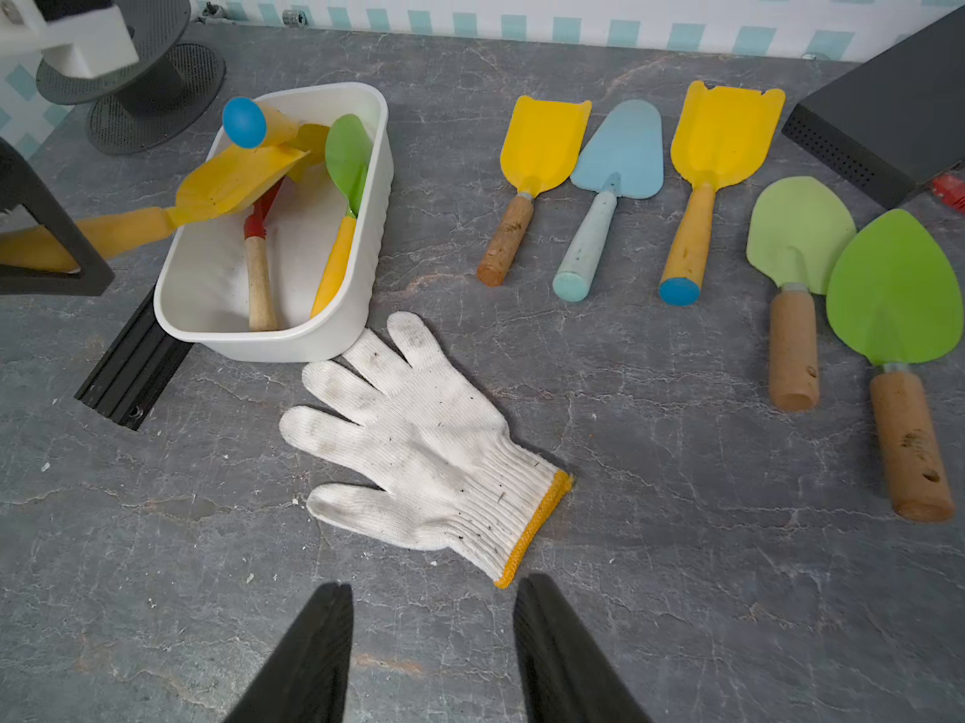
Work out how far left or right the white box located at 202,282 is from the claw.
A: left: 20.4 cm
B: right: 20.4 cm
A
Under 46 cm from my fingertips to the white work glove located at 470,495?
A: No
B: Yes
B
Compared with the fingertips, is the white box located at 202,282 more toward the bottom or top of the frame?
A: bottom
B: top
B
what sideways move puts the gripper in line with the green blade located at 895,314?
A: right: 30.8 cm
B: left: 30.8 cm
A
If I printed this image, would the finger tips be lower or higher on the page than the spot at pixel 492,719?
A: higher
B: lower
A
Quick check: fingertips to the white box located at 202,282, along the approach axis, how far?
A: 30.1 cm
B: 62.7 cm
A
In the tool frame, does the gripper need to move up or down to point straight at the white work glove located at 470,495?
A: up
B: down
B
